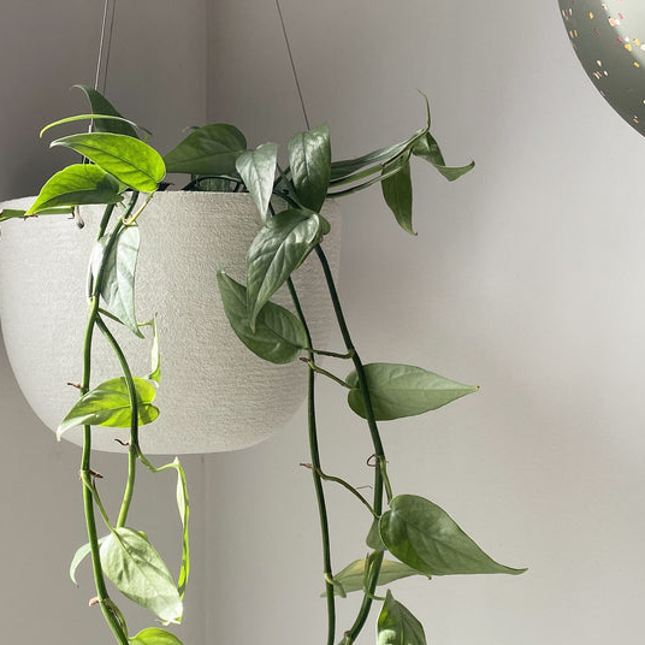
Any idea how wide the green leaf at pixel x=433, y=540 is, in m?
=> 0.036 metres.
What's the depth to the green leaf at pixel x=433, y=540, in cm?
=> 84.1 centimetres.
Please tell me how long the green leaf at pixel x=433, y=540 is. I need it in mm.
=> 86 millimetres.
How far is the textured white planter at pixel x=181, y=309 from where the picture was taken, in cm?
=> 91.1 centimetres.
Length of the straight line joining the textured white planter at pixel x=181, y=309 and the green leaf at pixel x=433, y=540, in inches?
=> 8.0 inches.
